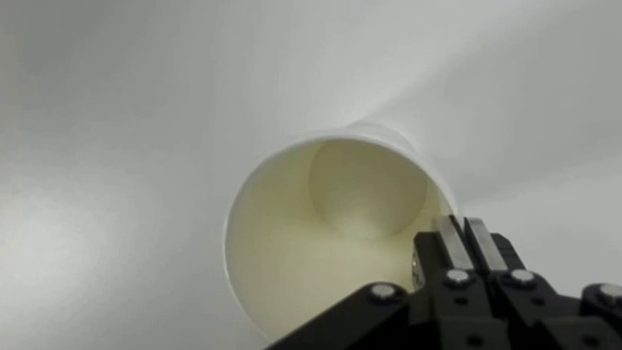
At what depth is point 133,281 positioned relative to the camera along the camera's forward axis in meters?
0.310

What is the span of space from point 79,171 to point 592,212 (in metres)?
0.259

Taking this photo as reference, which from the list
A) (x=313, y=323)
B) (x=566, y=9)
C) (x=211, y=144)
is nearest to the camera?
(x=313, y=323)

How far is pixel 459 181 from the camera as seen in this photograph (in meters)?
0.235

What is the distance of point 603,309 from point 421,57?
0.462 ft

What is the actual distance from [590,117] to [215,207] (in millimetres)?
182

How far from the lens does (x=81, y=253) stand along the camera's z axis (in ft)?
1.033

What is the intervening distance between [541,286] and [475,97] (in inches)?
4.67

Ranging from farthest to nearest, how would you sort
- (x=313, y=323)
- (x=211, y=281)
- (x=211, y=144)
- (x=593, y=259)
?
1. (x=211, y=281)
2. (x=211, y=144)
3. (x=593, y=259)
4. (x=313, y=323)

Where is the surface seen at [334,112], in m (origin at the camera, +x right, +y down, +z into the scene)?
(0.011, -0.029, 0.244)

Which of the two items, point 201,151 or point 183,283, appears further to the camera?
point 183,283

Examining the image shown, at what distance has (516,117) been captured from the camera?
0.220 meters

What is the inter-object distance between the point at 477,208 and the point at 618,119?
0.069m

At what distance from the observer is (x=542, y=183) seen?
22.4 cm

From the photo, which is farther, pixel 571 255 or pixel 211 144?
pixel 211 144

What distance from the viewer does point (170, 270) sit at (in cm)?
30.0

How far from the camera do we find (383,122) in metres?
0.238

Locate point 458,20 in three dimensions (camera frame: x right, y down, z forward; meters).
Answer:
(0.061, -0.064, 0.216)

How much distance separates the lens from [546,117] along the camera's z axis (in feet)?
0.708

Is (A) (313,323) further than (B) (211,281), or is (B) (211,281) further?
(B) (211,281)

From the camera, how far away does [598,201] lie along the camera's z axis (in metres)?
0.219

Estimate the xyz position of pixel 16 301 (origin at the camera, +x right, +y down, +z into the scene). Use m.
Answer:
(-0.182, 0.079, 0.343)

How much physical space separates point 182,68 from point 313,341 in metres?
0.189
